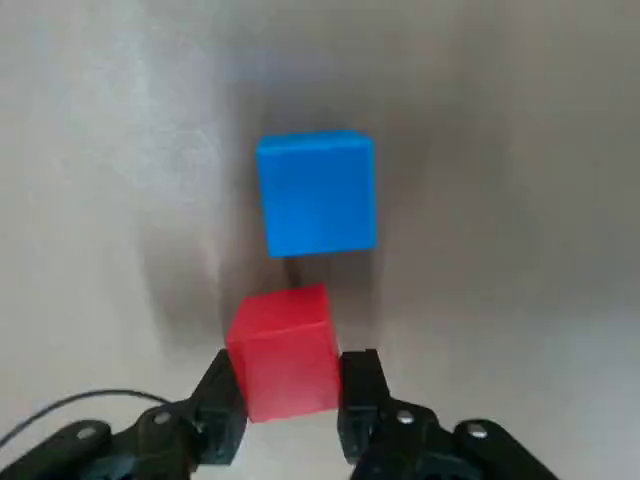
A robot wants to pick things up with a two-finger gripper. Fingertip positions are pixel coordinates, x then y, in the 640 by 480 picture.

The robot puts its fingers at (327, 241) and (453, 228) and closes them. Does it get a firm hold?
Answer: No

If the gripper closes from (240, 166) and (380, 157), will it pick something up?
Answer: Yes

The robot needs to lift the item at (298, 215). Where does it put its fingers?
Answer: [[233, 189], [389, 177]]

